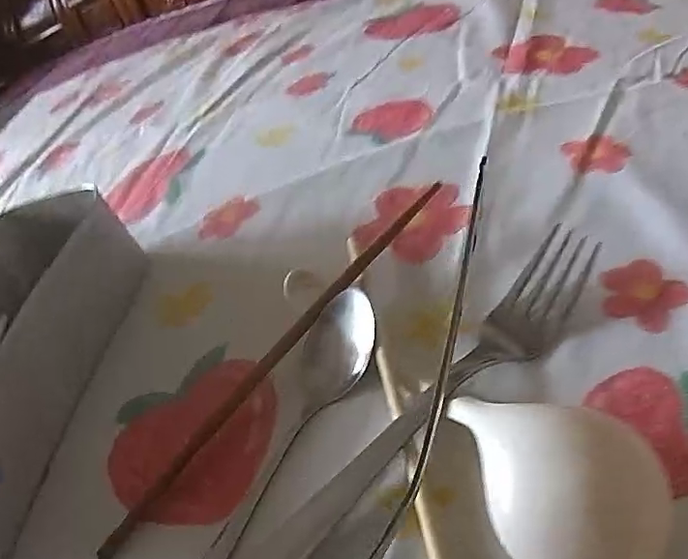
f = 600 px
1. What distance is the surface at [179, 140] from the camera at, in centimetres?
43.0 cm
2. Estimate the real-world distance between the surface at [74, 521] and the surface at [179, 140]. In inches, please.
11.6 in
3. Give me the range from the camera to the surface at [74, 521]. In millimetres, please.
217 mm
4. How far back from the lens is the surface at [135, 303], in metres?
0.304 m
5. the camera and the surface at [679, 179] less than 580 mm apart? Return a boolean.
true
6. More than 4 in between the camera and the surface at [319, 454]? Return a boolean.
true
